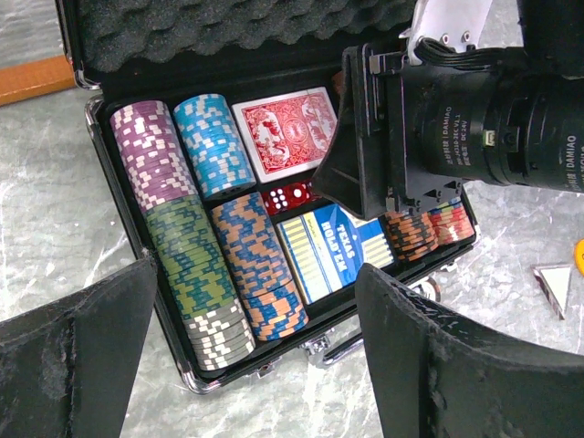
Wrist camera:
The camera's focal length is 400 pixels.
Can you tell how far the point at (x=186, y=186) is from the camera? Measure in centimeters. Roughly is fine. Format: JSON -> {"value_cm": 25}
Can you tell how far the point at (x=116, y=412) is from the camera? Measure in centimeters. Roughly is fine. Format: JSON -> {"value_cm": 11}
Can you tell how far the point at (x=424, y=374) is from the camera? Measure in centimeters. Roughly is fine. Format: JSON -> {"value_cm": 8}
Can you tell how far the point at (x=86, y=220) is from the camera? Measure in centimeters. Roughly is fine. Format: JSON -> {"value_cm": 26}
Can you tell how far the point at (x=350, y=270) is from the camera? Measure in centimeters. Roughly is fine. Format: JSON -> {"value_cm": 32}
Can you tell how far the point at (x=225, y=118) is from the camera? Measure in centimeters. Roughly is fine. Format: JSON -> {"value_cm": 27}
